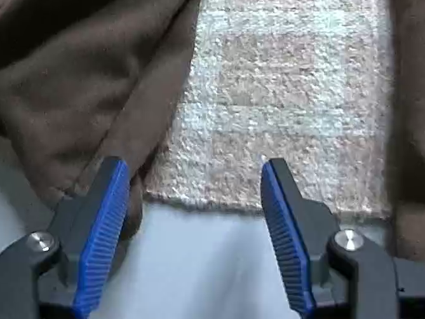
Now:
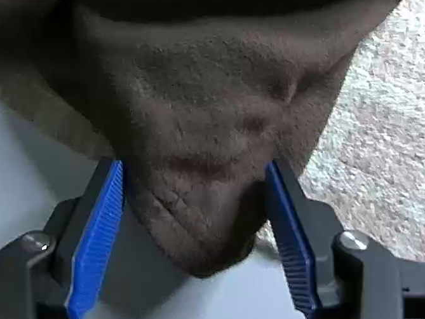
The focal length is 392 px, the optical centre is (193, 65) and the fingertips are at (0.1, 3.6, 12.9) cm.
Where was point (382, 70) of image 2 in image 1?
[239, 2]
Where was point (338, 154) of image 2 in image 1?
[216, 99]
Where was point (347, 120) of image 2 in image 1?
[215, 64]
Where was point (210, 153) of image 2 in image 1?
[82, 140]
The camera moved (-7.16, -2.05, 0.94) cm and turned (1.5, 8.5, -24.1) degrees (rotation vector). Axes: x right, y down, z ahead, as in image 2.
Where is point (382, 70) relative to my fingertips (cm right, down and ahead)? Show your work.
In image 1: (239, 2)
Lens distortion: too large to triangulate
Depth by eye ≈ 15.3 cm
Right of the camera ≈ 8.0 cm
Down from the camera ≈ 0.2 cm
From the fingertips = (right, down, depth) − fingertips = (8.0, 0.2, 15.3) − (0.1, 3.6, 12.9) = (7.9, -3.4, 2.4) cm
Between the fingers? no
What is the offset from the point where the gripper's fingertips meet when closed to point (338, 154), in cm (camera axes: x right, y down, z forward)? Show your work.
In image 1: (216, 99)
Lens distortion: noticeable, but triangulation still works here
With the camera's turn undone = (216, 99) rotated by (-1.5, -8.5, 24.1) degrees = (141, 104)
Shift in x = 141 − 338 = -197 px
Pixels from centre = 141 − 193 = -52 px
Depth = (focal length × move right − pixels from centre × move ahead) / shift = (392 × (-7.16) − (-52) × 0.94) / (-197) = (-2806.72 − (-48.88)) / (-197) = -2757.84 / (-197) = 14.0 cm
Right of the camera ≈ 5.5 cm
Down from the camera ≈ 3.4 cm
From the fingertips = (right, down, depth) − fingertips = (5.5, 3.4, 14.0) − (0.1, 3.6, 12.9) = (5.4, -0.2, 1.1) cm
Between the fingers? no
